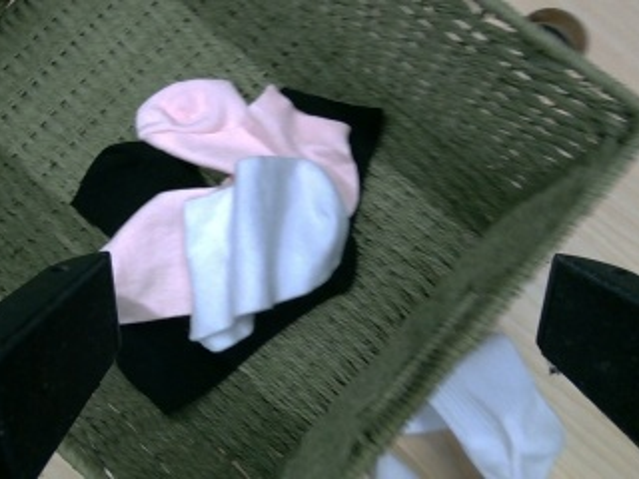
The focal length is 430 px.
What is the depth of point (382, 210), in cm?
28.8
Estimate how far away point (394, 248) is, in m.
0.28
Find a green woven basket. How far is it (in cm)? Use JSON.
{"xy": [518, 130], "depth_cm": 23.0}
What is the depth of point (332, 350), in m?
0.28
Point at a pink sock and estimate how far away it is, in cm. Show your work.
Position in the image: (198, 122)
Endpoints: (153, 98), (354, 164)
Size in the image = sqrt((354 - 153)^2 + (164 - 98)^2) = 212 px
Real size: about 14.6 cm
Distance = focal length * real size / size in the image = 430 * 14.6 / 212 = 29.6 cm
